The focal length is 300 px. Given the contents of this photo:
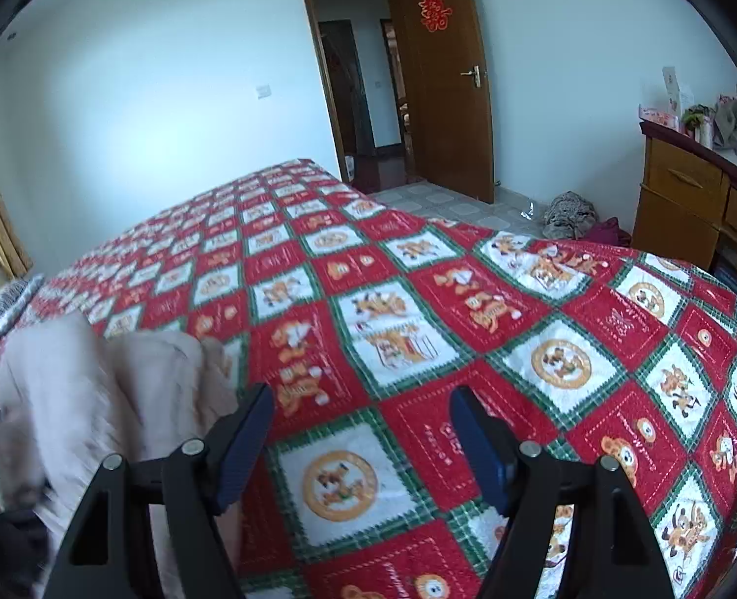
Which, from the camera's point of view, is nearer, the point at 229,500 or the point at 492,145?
the point at 229,500

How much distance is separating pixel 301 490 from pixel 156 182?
87.69 inches

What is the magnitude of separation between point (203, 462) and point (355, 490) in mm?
143

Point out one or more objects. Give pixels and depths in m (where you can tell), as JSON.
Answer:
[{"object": "coat", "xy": [96, 392]}, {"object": "wooden dresser", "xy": [686, 205]}, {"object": "bare bedspread", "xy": [415, 308], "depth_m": 0.304}, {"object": "wooden door", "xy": [445, 87], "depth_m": 1.753}]

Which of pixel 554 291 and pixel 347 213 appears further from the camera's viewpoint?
pixel 347 213

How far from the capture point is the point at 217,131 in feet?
5.403

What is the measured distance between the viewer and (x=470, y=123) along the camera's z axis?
1.752 m

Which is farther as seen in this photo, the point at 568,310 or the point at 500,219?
the point at 500,219

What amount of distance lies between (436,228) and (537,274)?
184 mm

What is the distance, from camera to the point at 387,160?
3.682 m

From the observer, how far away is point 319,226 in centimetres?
51.0

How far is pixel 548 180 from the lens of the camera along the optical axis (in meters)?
1.482

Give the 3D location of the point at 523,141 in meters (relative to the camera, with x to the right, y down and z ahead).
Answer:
(0.972, -0.990, 1.518)

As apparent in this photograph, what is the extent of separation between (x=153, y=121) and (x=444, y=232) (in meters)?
2.141

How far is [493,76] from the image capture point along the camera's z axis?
1.409 meters

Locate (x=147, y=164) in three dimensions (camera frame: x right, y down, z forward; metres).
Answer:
(-1.507, -0.952, 1.503)

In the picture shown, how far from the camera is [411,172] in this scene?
3081 mm

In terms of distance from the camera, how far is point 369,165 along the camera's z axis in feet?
11.264
